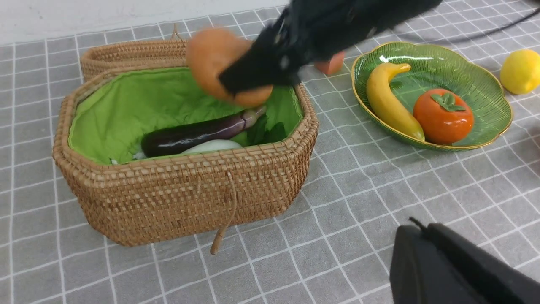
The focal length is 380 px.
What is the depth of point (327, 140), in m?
0.595
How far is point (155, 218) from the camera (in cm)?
40.5
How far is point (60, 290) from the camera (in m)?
0.411
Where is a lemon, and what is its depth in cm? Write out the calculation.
Pixel: (521, 71)
Edges: (519, 50), (519, 94)
Size in pixels = 94 - 50 = 44 px
True size: about 8.0 cm
Distance from the camera = focal length * true size / size in pixels = 380 * 8.0 / 44 = 69.1 cm
